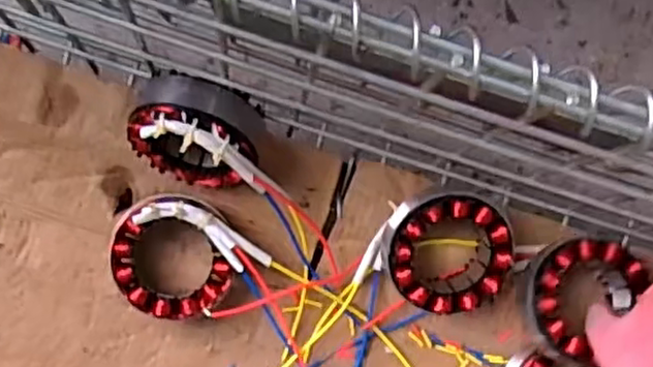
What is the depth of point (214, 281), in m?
0.479
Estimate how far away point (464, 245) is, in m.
0.483
